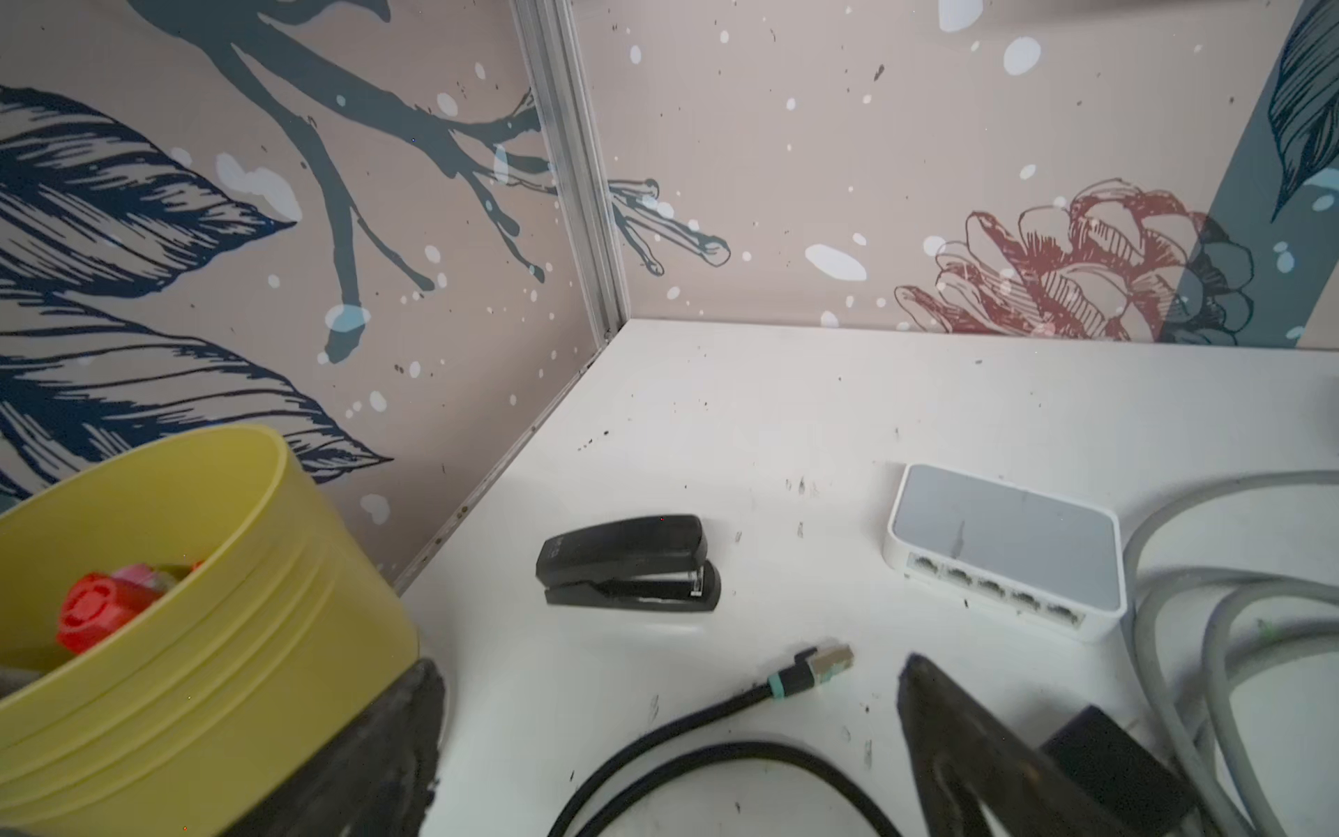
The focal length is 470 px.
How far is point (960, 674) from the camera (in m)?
0.225
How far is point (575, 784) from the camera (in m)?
0.214
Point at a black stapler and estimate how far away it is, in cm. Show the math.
Location: (634, 565)
Edge pixels: (536, 563), (710, 563)
Apparent span = 710 - 536 = 174 px
True span: about 10.1 cm
Depth = focal length * true span / apparent span = 470 * 10.1 / 174 = 27.3 cm
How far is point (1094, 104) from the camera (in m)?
0.365
